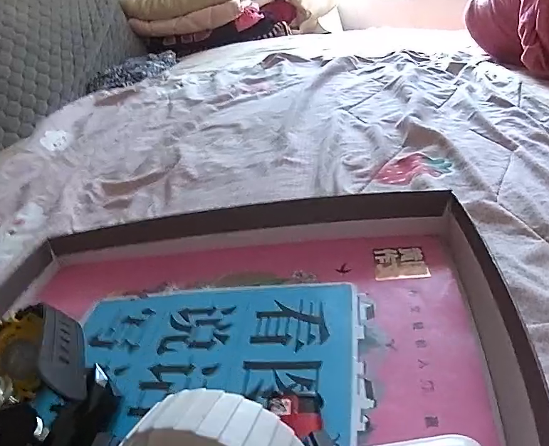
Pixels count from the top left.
Are the camera and the box seen at (525, 344) separated by more than 0.2 meters?
A) No
B) Yes
-> A)
So how far away from us is pixel (139, 146) in this picture?
A) 0.164 meters
B) 0.308 meters
C) 0.579 meters
-> C)
Tell me which of pixel (425, 253) and pixel (263, 43) is more distant from the lens.
A) pixel (263, 43)
B) pixel (425, 253)
-> A)
Camera-to-pixel (176, 242) range?
A) 0.213 meters
B) 0.304 meters
-> B)
Given 0.4 meters, is pixel (458, 96) nearer the camera than that?
A) No
B) Yes
-> A)
i need the depth for pixel (236, 356)
A) 0.204 meters
B) 0.114 meters
-> A)
